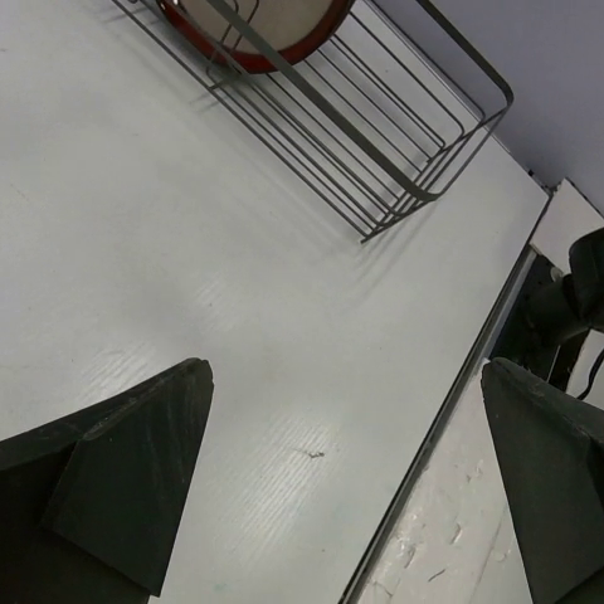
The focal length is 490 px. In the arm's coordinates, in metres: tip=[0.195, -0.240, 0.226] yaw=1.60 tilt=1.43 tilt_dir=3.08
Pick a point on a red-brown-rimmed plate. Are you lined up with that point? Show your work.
Red-brown-rimmed plate: pixel (293, 25)
Spot straight below the gripper: (189, 482)
Error right in the image ~ 0.012 m
Error up in the image ~ 0.397 m
Image right, in the arm's axes = (cos(yaw), sin(yaw)) = (cos(1.60), sin(1.60)) = (-0.029, 1.000)
Image up, in the arm's axes = (-sin(yaw), cos(yaw)) = (-1.000, -0.029)
Move = error right * image right + error up * image up = 0.012 * (-0.029, 1.000) + 0.397 * (-1.000, -0.029) = (-0.397, 0.000) m
Target = tip + move = (0.195, -0.240) + (-0.397, 0.000) = (-0.202, -0.240) m
Distance to move = sqrt((-0.397)**2 + 0.000**2) = 0.397 m
Lined up (within 0.02 m)? 0.397 >= 0.02, so no
